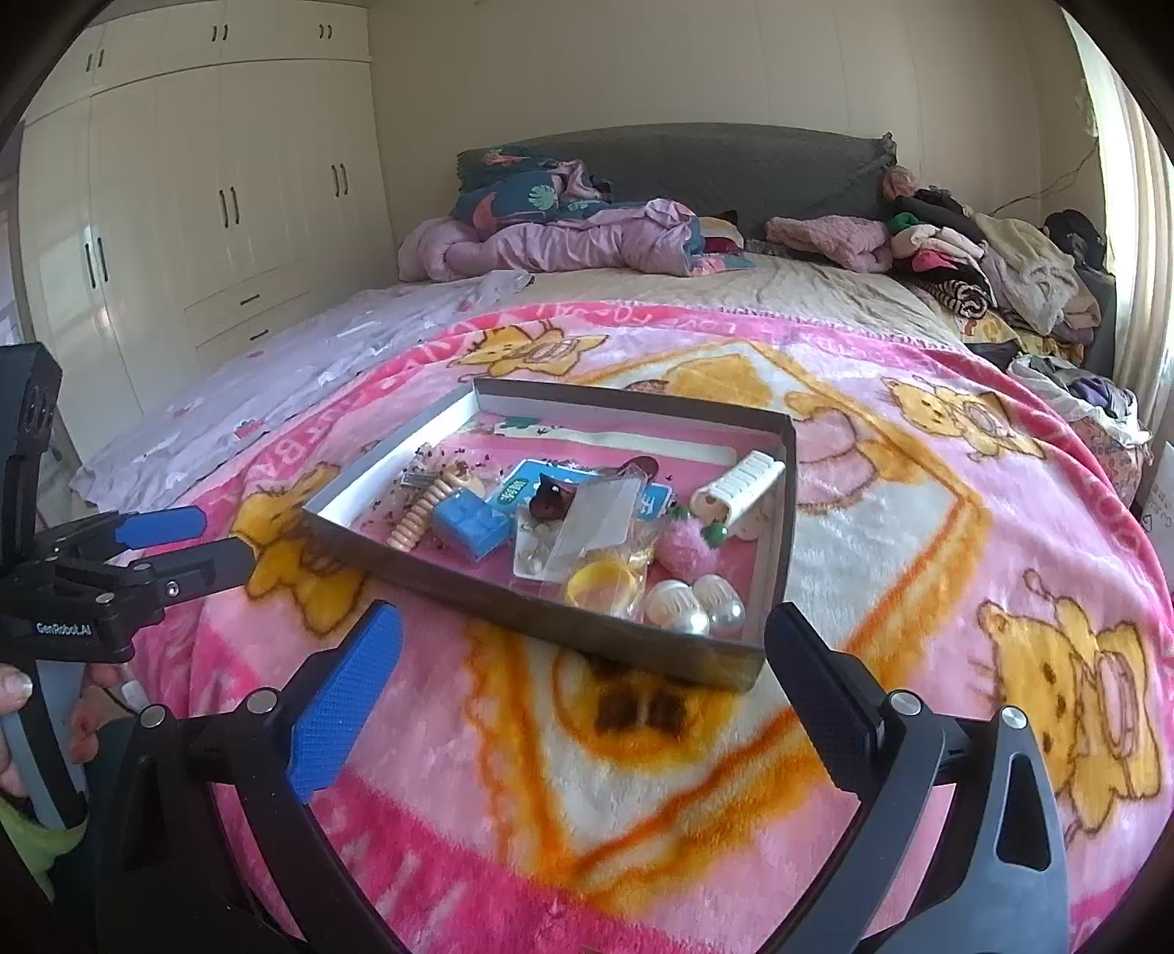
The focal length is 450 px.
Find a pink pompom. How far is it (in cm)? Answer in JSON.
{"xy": [682, 551], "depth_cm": 23.3}
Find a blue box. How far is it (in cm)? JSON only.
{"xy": [467, 521], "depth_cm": 26.8}
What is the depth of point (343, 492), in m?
0.308
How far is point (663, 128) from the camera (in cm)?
159.1
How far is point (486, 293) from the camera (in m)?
1.035
